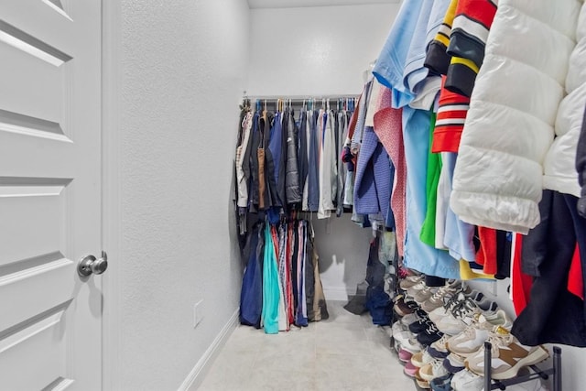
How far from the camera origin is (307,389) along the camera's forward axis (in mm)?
1407

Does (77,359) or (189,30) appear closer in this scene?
(77,359)

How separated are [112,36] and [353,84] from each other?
7.02 feet

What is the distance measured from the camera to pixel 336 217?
2.59 m

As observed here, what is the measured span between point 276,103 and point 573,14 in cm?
197

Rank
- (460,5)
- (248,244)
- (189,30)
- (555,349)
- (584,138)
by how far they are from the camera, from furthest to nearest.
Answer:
(248,244) → (189,30) → (555,349) → (460,5) → (584,138)

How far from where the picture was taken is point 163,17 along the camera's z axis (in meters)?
1.10

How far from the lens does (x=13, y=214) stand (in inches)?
22.9

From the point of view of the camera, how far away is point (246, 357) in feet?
5.47

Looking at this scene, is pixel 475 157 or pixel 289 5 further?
pixel 289 5

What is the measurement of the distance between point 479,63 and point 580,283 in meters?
0.48

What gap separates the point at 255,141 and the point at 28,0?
58.2 inches

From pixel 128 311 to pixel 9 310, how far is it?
1.26 feet

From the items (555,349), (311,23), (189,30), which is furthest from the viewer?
(311,23)

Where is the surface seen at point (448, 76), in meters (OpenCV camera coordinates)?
(0.33, -0.25, 0.57)

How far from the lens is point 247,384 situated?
1439mm

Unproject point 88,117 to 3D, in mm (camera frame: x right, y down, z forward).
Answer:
(-575, -219, 760)

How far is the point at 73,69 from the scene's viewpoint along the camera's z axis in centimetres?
71

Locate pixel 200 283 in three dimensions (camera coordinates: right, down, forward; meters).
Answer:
(-0.50, 0.47, 1.45)

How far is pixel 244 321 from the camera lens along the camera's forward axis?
206 cm

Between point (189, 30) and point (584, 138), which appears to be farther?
point (189, 30)

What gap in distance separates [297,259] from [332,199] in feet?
1.87

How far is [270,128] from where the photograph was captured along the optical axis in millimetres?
2119
